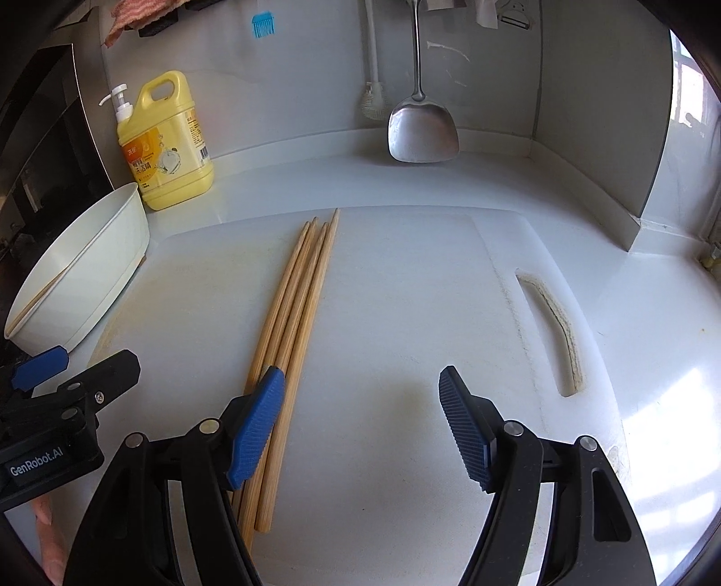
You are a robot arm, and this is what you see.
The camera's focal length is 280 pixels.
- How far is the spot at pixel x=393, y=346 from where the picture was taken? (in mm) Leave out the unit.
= 147
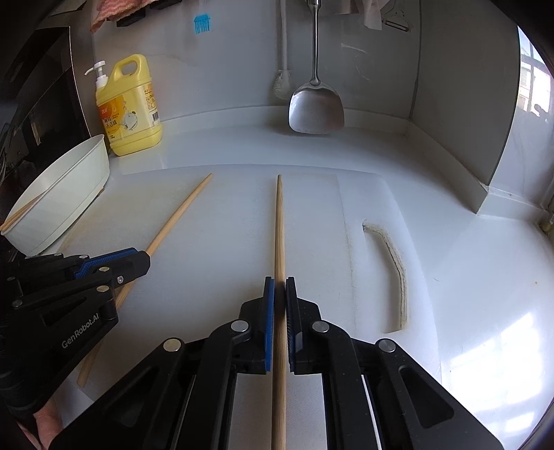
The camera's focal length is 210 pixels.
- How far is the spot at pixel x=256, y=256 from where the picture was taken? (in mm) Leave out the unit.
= 153
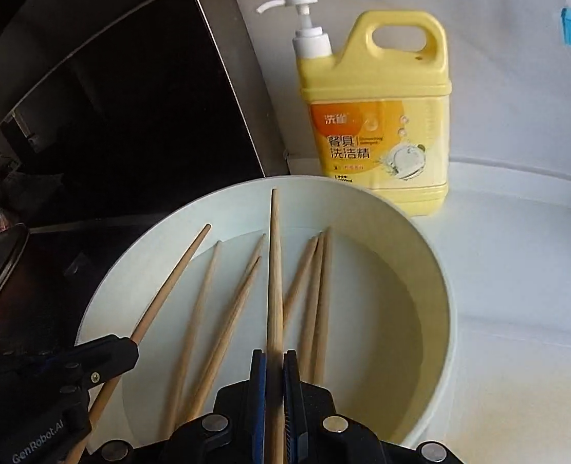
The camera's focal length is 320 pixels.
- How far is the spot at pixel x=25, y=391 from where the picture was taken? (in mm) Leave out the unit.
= 75
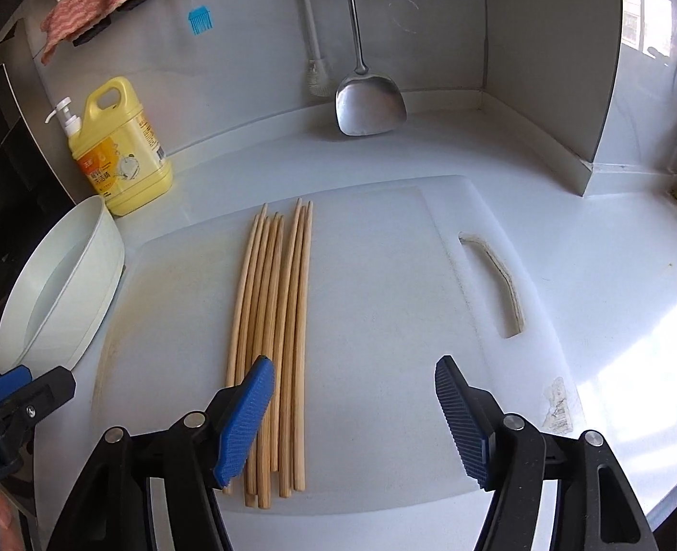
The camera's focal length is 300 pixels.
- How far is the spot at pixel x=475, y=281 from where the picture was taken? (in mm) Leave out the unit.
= 201
